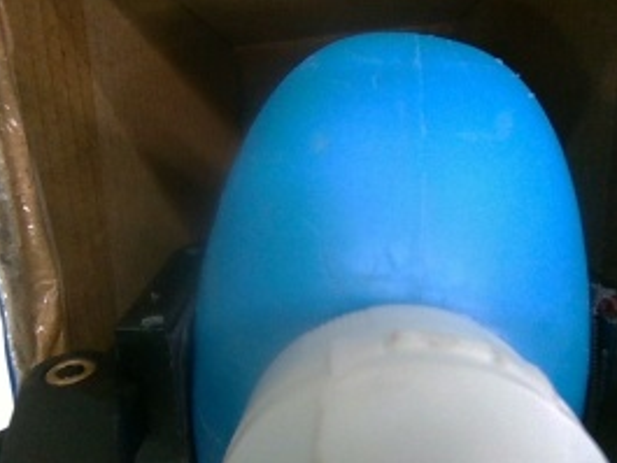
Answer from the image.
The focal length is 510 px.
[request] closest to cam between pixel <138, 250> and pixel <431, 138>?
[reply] pixel <431, 138>
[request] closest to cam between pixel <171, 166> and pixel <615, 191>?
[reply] pixel <615, 191>
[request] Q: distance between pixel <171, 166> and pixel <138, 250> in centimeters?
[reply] 2.4 cm
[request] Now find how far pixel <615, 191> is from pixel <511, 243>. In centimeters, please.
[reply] 2.4 cm
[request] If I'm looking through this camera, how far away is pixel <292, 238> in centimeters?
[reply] 6.7 cm
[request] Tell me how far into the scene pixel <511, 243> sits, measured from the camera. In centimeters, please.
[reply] 6.7 cm
